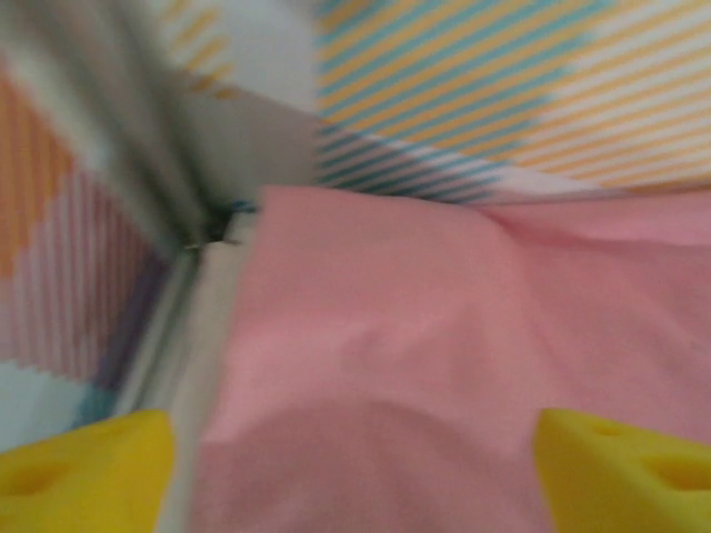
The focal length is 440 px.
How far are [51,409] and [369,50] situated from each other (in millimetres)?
212

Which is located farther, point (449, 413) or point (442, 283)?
point (442, 283)

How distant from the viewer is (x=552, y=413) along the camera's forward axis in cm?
8.6

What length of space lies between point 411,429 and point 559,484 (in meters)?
0.10

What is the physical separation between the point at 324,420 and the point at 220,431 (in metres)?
0.04

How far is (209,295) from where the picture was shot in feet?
0.71

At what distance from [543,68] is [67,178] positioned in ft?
0.62

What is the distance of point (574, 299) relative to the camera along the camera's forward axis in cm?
20.5

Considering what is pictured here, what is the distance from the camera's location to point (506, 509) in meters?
0.17

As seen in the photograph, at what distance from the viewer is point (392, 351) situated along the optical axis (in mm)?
189

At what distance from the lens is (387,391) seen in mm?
183

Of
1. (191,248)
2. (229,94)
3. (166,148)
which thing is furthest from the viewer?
(191,248)

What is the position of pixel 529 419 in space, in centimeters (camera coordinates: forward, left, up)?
(18.3, -7.6, -6.4)

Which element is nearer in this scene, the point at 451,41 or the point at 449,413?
the point at 451,41

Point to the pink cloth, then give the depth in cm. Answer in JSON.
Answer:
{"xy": [444, 334], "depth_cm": 19.7}

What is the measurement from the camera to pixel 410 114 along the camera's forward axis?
178mm

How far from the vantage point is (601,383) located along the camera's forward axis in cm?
19.5

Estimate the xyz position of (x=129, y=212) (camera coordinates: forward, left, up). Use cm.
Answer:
(23.0, 11.7, 2.9)
